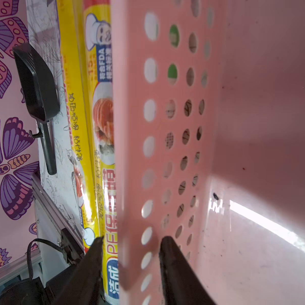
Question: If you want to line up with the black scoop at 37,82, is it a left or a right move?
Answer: Left.

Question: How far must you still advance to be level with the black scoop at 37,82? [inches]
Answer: 8.8 inches.

